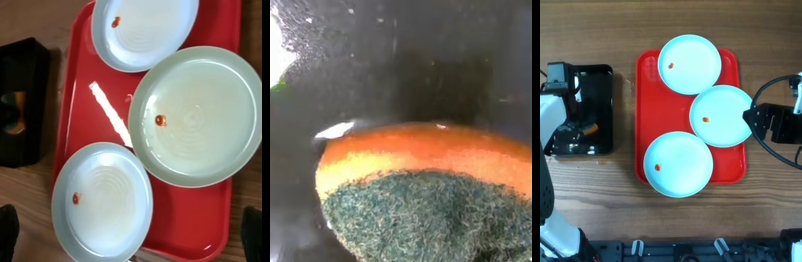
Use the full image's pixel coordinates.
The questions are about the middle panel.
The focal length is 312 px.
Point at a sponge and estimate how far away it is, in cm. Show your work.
Location: (441, 205)
Endpoints: (354, 255), (511, 140)
Size in the image = √((511 − 354)² + (255 − 140)²) = 195 px
True size ≈ 4.9 cm
Distance = focal length × true size / size in the image = 312 × 4.9 / 195 = 7.8 cm
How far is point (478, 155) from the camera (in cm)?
7.4
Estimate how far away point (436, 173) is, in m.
0.072
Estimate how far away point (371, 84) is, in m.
0.081
